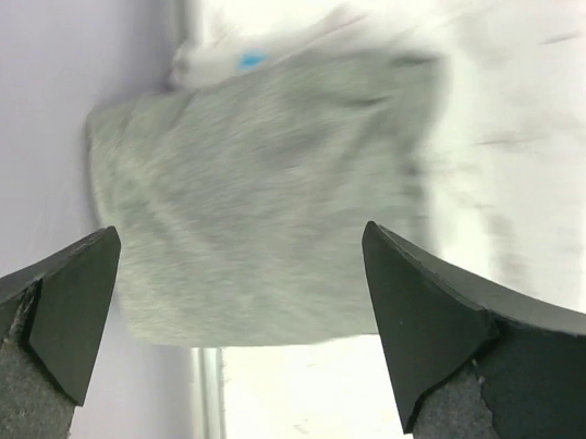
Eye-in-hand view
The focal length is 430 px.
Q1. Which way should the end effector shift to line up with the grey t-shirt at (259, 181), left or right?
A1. Right.

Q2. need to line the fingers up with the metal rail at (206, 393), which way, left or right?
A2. Left.

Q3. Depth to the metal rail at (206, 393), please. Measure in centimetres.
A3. 46.6 cm.

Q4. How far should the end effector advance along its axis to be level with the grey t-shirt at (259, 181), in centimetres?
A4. 14.6 cm.

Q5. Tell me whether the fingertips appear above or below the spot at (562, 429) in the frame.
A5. Above.

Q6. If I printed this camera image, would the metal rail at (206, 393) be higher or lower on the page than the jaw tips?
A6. Lower.

